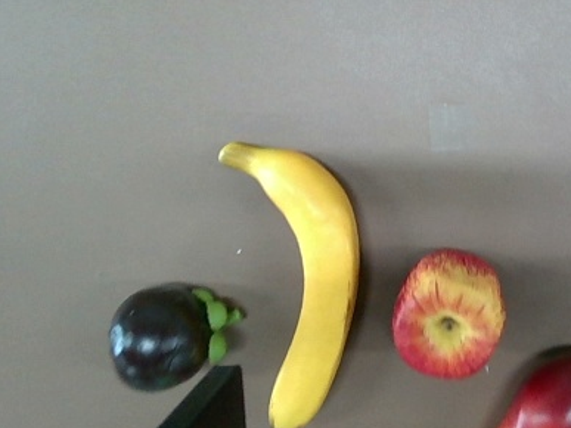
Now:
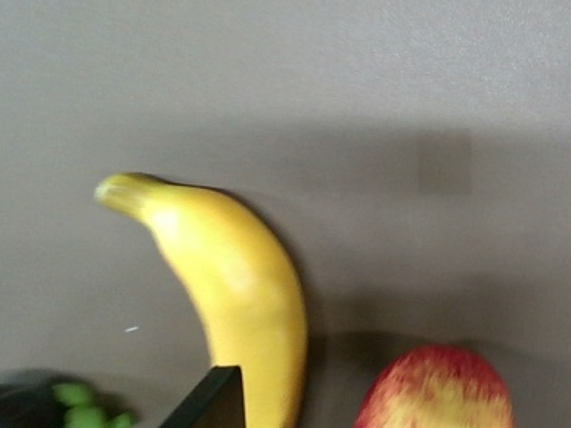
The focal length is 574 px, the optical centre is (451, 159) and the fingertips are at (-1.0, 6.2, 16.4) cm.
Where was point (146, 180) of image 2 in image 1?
[250, 146]
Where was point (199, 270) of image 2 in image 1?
[290, 201]
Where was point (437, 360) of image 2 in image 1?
[449, 255]
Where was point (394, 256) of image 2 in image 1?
[418, 193]
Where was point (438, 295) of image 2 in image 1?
[449, 218]
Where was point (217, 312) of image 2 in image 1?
[303, 226]
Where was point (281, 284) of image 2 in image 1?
[344, 209]
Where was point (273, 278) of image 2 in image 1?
[339, 204]
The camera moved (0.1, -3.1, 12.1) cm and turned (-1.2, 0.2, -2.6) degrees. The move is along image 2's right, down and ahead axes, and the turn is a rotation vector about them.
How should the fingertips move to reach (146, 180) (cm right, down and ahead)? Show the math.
Match in image 1: (250, 146)
Lens distortion: small
Corrected for the turn = (250, 146) rotated by (1.2, -0.2, 2.6) degrees = (249, 125)
Parallax in x = 249 - 146 = 103 px
Pixels from centre = 249 - 451 = -202 px
Depth = (focal length * move right - pixels from centre * move ahead) / parallax = (574 * 0.1 - (-202) * 12.1) / 103 = (57.4 - (-2444.2)) / 103 = 2501.6 / 103 = 24.3 cm
Right of the camera = (x - centre x) * depth / focal length = (146 - 451) * 24.3 / 574 = -12.9 cm
Down from the camera = (y - centre y) * depth / focal length = (180 - 159) * 24.3 / 574 = 0.9 cm
From the fingertips = (right, down, depth) - fingertips = (-12.9, 0.9, 24.3) - (-1.0, 6.2, 16.4) = (-11.9, -5.3, 7.9) cm
If I closed now, would that point be between the fingertips? no
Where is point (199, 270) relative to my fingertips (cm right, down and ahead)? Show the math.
Match in image 1: (290, 201)
Lens distortion: small
Corrected for the turn = (290, 201) rotated by (1.2, -0.2, 2.6) degrees = (287, 182)
Parallax in x = 287 - 199 = 88 px
Pixels from centre = 287 - 451 = -164 px
Depth = (focal length * move right - pixels from centre * move ahead) / parallax = (574 * 0.1 - (-164) * 12.1) / 88 = (57.4 - (-1984.4)) / 88 = 2041.8 / 88 = 23.2 cm
Right of the camera = (x - centre x) * depth / focal length = (199 - 451) * 23.2 / 574 = -10.2 cm
Down from the camera = (y - centre y) * depth / focal length = (270 - 159) * 23.2 / 574 = 4.5 cm
From the fingertips = (right, down, depth) - fingertips = (-10.2, 4.5, 23.2) - (-1.0, 6.2, 16.4) = (-9.2, -1.7, 6.8) cm
If I closed now, would that point be between the fingertips? no
